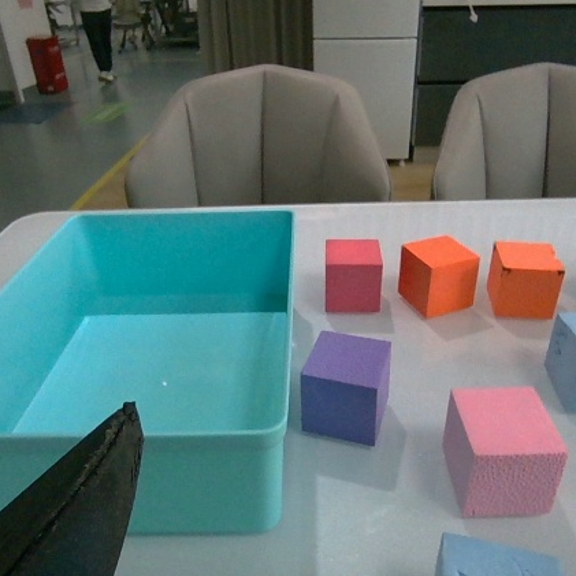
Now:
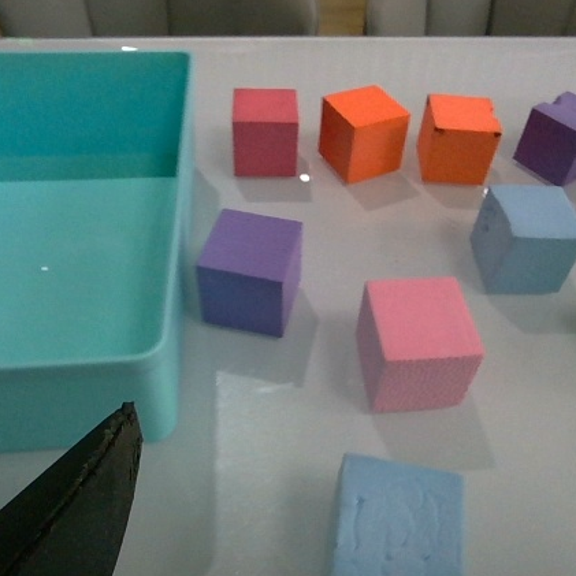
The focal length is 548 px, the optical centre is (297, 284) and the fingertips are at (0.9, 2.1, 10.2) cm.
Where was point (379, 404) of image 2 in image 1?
[470, 506]
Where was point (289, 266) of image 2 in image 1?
[382, 376]
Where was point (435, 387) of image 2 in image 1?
[524, 489]
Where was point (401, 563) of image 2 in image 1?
out of view
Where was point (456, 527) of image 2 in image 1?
out of view
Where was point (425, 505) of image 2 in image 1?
out of view
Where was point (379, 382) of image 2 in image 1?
[469, 480]
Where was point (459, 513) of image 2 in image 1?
out of view
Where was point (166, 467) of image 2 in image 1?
[270, 558]
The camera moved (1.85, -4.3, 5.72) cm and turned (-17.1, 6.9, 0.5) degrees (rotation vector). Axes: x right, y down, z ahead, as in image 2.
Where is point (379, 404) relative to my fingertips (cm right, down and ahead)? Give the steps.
Same point in image 1: (470, 506)
Lens distortion: small
With the camera's turn undone = (470, 506) rotated by (17.1, -6.9, -0.5) degrees = (391, 327)
Shift in y = 327 − 404 = -77 px
Pixels from centre = 327 − 284 = 43 px
Depth = (focal length × move down − pixels from centre × move ahead) / shift = (548 × (-4.3) − 43 × 5.72) / (-77) = (-2356.4 − 245.96) / (-77) = -2602.36 / (-77) = 33.8 cm
Right of the camera = (x − centre x) × depth / focal length = (379 − 297) × 33.8 / 548 = 5.1 cm
Down from the camera = (y − centre y) × depth / focal length = (404 − 284) × 33.8 / 548 = 7.4 cm
Offset = (right, down, depth) − fingertips = (5.1, 7.4, 33.8) − (0.9, 2.1, 10.2) = (4.2, 5.3, 23.6) cm
Would the fingertips close on that exact spot? no
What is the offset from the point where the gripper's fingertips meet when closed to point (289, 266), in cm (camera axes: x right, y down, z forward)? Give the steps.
Same point in image 1: (382, 376)
Lens distortion: small
With the camera's turn undone = (382, 376) rotated by (17.1, -6.9, -0.5) degrees = (315, 210)
Shift in y = 210 − 266 = -56 px
Pixels from centre = 210 − 284 = -74 px
Depth = (focal length × move down − pixels from centre × move ahead) / shift = (548 × (-4.3) − (-74) × 5.72) / (-56) = (-2356.4 − (-423.28)) / (-56) = -1933.12 / (-56) = 34.5 cm
Right of the camera = (x − centre x) × depth / focal length = (289 − 297) × 34.5 / 548 = -0.5 cm
Down from the camera = (y − centre y) × depth / focal length = (266 − 284) × 34.5 / 548 = -1.1 cm
Offset = (right, down, depth) − fingertips = (-0.5, -1.1, 34.5) − (0.9, 2.1, 10.2) = (-1.4, -3.2, 24.3) cm
Would the fingertips close on that exact spot? no
